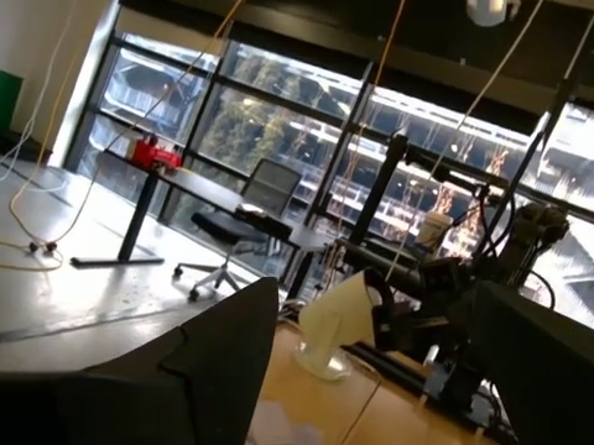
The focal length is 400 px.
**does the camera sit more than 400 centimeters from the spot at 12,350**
nope

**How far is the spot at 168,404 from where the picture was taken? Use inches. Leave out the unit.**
2.2

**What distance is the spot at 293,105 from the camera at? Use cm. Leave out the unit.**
389.7

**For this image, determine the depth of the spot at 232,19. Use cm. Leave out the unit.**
402.2

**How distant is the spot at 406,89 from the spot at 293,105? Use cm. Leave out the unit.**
108.3

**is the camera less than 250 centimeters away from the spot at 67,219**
nope

